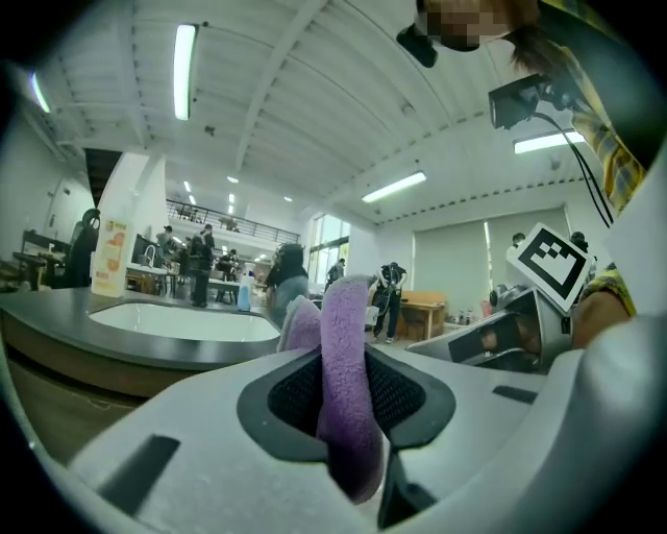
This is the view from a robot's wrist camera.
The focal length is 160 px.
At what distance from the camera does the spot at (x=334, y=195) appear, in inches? About 125.6 inches
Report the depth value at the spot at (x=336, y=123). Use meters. About 1.617 meters
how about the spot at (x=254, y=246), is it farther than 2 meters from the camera Yes
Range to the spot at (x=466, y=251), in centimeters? About 287.2 centimeters
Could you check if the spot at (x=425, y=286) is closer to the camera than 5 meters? Yes
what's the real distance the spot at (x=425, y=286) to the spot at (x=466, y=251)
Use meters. About 1.217 meters
